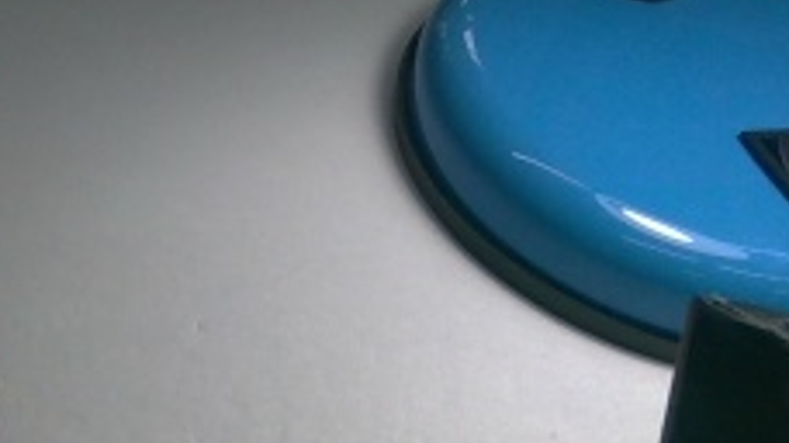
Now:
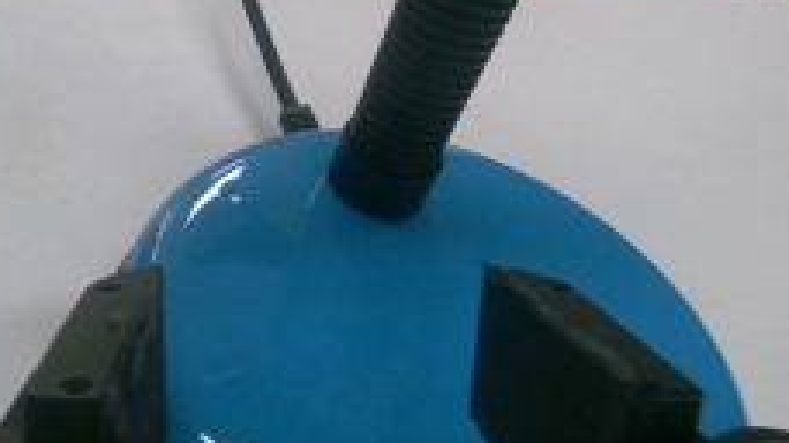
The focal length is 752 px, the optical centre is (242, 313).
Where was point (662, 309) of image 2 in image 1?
out of view
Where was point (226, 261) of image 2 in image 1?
[509, 26]
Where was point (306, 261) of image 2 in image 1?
[576, 29]
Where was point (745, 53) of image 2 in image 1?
out of view
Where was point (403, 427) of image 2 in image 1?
[671, 148]
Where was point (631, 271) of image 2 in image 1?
out of view
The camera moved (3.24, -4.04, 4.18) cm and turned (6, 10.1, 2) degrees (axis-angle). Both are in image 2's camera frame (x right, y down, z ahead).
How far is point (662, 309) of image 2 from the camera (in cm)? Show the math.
In image 1: out of view, so can't triangulate
Estimated depth ≈ 17.1 cm
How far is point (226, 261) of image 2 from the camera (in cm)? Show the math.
In image 1: (509, 26)
Lens distortion: small
With the camera's turn undone = (509, 26) rotated by (-6, -10.1, -2) degrees = (353, 117)
Disparity in y = 117 - 261 = -144 px
Pixels from centre = 117 - 313 = -196 px
Depth = (focal length · move down - pixels from centre · move ahead) / disparity = (752 · (-4.04) - (-196) · 4.18) / (-144) = (-3038.08 - (-819.28)) / (-144) = -2218.8 / (-144) = 15.4 cm
